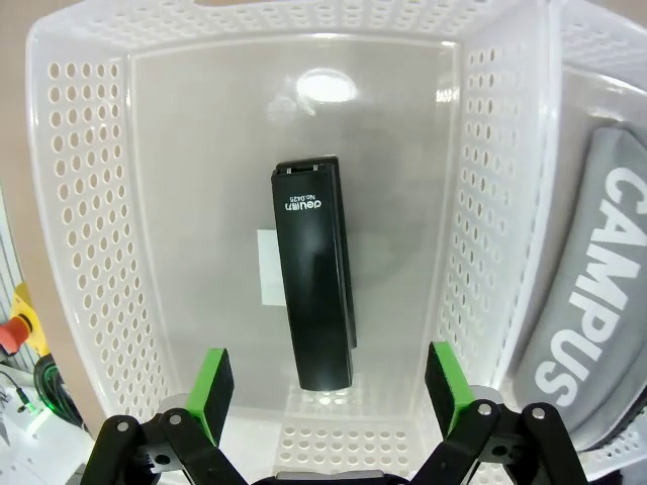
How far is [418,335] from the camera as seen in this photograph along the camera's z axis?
22.8 centimetres

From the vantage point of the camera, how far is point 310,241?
0.165m

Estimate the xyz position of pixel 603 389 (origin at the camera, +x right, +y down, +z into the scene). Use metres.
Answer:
(0.160, 0.081, 0.157)

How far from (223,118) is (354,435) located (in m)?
0.232

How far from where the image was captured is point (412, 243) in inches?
8.09

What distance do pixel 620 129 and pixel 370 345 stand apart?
0.205 metres

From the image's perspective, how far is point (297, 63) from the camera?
17.3 cm

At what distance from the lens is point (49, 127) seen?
128 mm

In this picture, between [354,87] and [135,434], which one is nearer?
[135,434]

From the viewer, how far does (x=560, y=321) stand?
195mm

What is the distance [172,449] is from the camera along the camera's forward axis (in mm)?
81

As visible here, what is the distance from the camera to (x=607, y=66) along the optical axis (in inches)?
5.50

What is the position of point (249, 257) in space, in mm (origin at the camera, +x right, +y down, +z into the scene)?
(-45, 5, 215)

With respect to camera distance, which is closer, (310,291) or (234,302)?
(310,291)

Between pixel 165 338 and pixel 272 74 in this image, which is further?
pixel 165 338

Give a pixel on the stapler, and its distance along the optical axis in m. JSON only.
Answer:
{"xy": [314, 272], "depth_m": 0.169}

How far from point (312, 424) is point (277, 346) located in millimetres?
75

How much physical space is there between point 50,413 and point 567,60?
0.750 m
